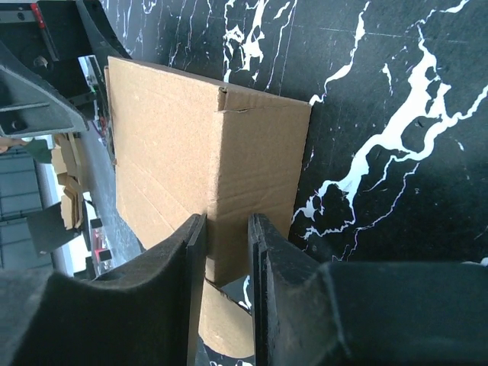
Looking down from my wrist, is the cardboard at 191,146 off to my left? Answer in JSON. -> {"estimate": true}
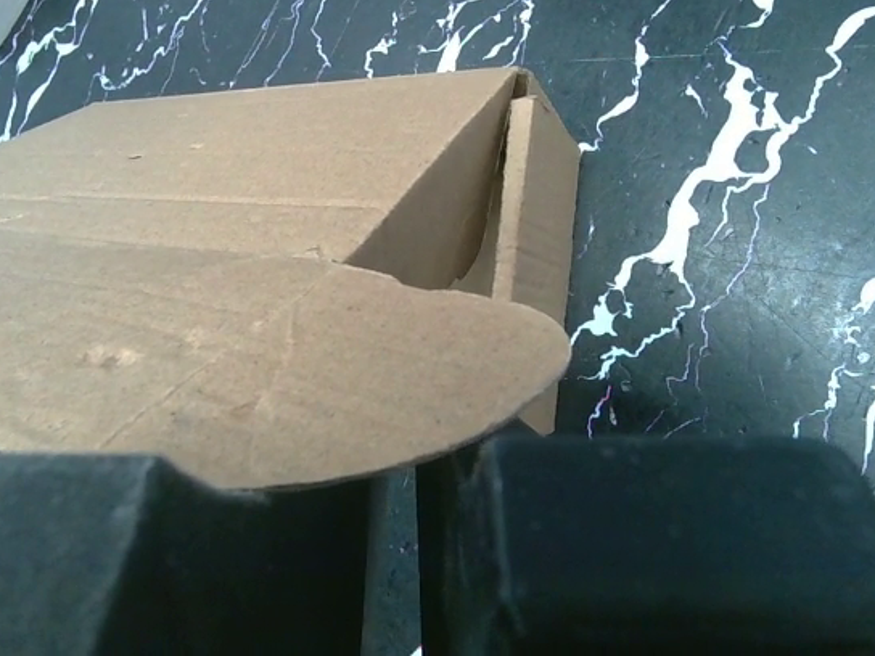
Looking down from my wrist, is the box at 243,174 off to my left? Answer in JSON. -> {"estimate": true}
